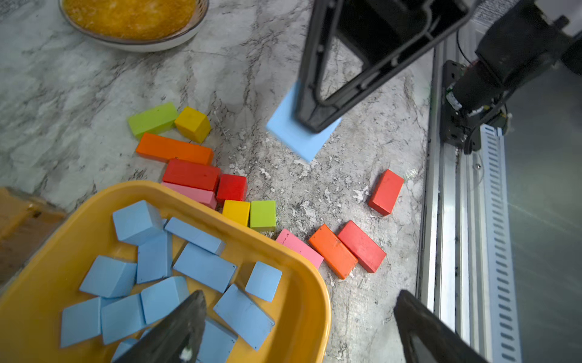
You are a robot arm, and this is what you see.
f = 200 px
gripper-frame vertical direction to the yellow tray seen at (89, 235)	down
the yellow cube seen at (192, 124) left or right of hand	left
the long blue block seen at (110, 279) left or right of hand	left
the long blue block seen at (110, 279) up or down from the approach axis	down
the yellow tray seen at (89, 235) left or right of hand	left
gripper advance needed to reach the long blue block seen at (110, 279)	6.9 centimeters
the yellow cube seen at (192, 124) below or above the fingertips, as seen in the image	above
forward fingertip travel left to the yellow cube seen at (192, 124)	20.2 centimeters
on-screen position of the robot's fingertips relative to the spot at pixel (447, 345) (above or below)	above
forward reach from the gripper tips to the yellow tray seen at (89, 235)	8.5 centimeters
